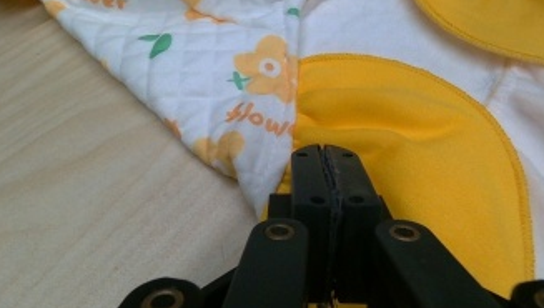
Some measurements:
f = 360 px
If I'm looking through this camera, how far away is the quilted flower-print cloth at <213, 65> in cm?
The depth is 14.2 centimeters.
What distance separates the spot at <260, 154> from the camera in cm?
Approximately 10.9 centimeters.
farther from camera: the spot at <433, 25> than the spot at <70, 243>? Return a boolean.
true
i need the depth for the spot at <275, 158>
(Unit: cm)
I'd say 10.2 centimeters.
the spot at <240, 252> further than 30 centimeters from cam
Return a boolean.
false
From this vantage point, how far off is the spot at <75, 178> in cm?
It's about 12.4 centimeters away.
